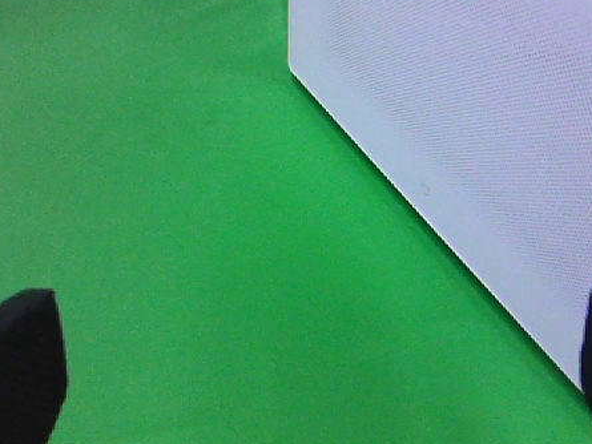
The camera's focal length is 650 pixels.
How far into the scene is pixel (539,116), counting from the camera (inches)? 11.9 in
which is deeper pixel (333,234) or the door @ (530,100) pixel (333,234)
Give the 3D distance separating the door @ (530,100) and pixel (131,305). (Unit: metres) 0.264 m
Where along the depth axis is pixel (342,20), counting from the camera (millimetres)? 424 mm
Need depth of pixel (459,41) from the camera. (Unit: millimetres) 328 mm
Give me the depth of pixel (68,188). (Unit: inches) 18.7 in
